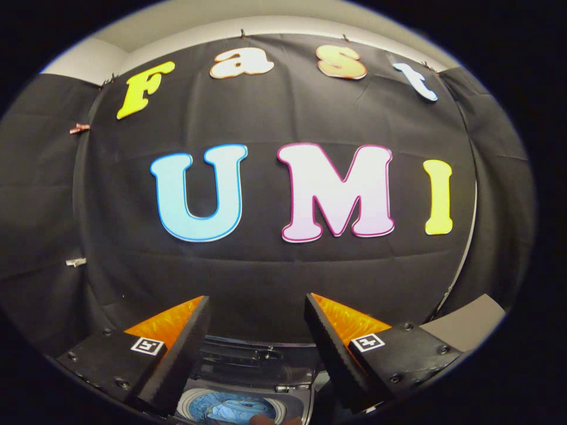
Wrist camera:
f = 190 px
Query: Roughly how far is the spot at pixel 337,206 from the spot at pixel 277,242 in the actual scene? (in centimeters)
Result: approximately 20.3 centimetres
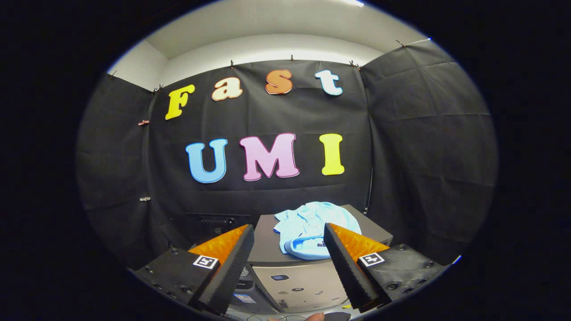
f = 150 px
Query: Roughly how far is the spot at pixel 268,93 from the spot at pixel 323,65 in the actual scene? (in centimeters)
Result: approximately 53.9 centimetres
